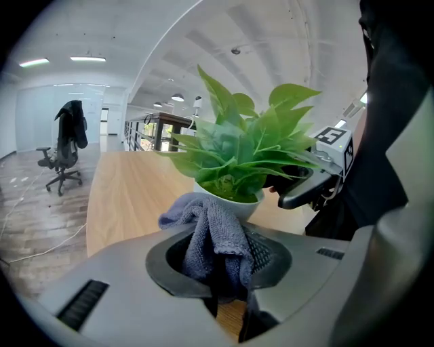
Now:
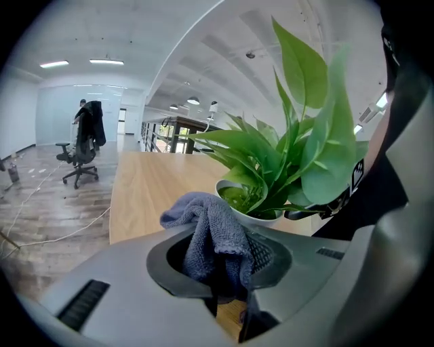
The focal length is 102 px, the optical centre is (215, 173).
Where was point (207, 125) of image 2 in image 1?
[191, 120]
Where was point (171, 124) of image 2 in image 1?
[154, 121]
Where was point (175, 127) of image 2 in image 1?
[158, 124]
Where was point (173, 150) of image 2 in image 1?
[157, 148]
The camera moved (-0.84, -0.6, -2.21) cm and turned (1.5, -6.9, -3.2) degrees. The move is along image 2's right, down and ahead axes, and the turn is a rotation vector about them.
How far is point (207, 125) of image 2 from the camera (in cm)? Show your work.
In image 1: (191, 120)
Lens distortion: small
Corrected for the turn = (191, 120) rotated by (-1.5, 6.9, 3.2) degrees = (207, 123)
Disparity in y = 123 - 125 = -2 px, too small to triangulate
Estimated depth ≈ 90.8 cm
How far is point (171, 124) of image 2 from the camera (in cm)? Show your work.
In image 1: (154, 121)
Lens distortion: too large to triangulate
Estimated depth ≈ 77.4 cm
